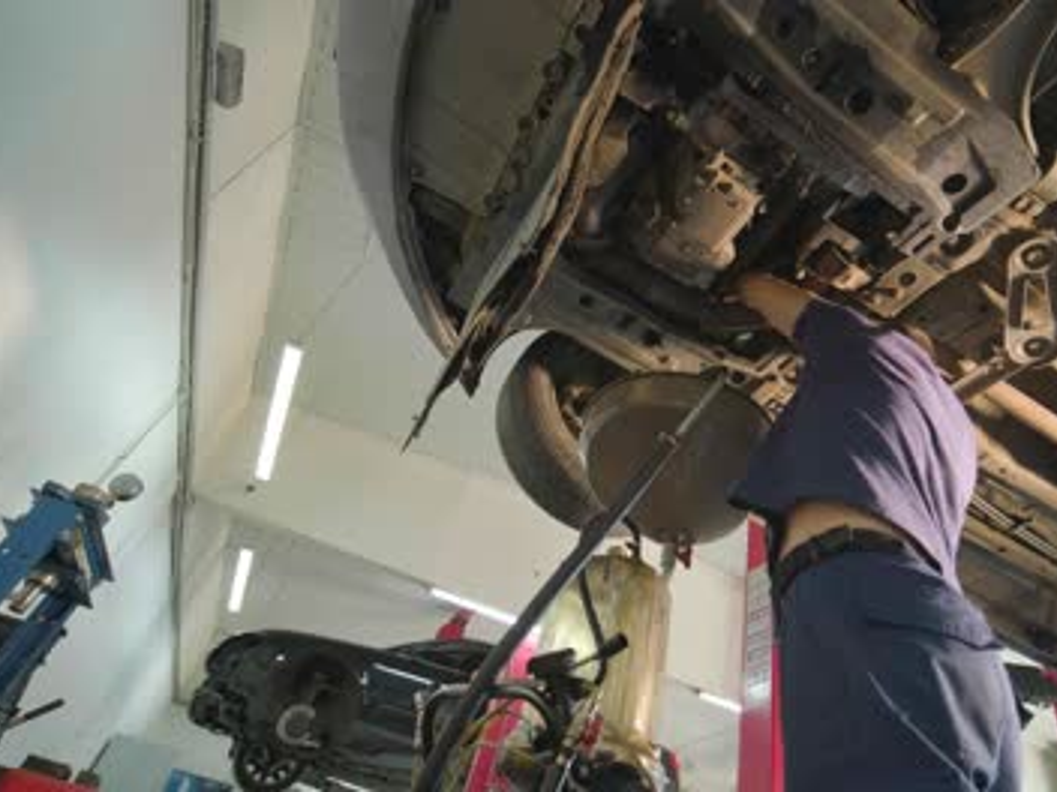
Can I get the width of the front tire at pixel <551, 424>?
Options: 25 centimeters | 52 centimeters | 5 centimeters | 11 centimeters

25 centimeters

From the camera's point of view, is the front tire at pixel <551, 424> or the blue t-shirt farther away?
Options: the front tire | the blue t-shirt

the front tire

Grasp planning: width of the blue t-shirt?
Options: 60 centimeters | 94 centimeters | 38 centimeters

60 centimeters

